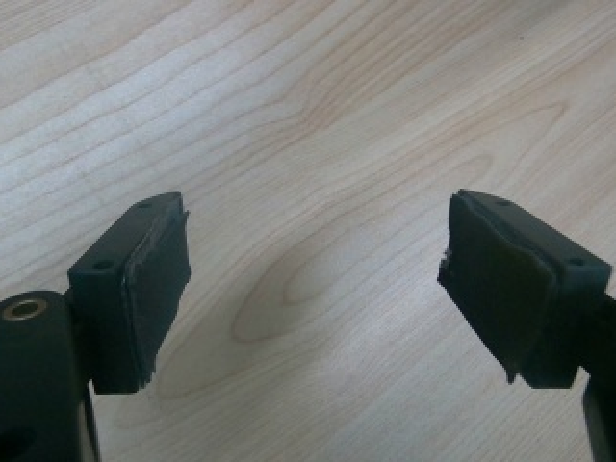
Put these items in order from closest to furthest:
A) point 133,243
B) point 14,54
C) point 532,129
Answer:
point 133,243
point 14,54
point 532,129

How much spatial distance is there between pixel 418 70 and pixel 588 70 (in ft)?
0.28

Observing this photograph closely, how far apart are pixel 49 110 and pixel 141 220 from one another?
8.7cm

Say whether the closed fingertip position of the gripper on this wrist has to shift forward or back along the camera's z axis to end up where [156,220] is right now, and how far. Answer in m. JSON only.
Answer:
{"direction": "back", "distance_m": 0.018}

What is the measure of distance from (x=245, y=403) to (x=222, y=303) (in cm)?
3.4

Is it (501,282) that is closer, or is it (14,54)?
(501,282)

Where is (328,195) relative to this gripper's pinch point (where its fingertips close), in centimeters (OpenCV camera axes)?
(0.7, -0.9, 5.1)

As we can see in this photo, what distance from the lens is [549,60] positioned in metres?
0.19

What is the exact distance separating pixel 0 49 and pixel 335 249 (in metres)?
0.14

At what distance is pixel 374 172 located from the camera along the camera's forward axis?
0.16 metres

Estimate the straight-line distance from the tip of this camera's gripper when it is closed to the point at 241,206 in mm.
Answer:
50

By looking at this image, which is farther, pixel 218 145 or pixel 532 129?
pixel 532 129

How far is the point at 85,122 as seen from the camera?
145 mm

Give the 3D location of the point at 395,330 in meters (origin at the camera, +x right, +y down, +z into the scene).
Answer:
(0.032, 0.036, 0.154)

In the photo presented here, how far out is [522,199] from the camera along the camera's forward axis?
17.6cm

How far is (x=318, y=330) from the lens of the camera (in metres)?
0.15

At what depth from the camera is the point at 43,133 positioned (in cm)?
14.1

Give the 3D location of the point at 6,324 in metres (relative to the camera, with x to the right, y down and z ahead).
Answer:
(-0.048, 0.015, 0.065)

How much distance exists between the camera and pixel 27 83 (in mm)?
143

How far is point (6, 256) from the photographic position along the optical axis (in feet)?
0.43

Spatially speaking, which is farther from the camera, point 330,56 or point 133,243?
point 330,56

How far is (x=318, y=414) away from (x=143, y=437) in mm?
58

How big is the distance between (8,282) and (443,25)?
0.644 ft

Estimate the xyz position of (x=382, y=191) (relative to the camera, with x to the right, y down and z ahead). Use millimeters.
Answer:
(28, -15, 163)

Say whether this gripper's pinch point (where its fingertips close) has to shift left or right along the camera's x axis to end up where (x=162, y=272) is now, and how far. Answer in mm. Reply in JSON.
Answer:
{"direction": "left", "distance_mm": 31}

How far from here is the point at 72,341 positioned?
0.206ft

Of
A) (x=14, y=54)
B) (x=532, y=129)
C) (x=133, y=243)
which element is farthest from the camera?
(x=532, y=129)
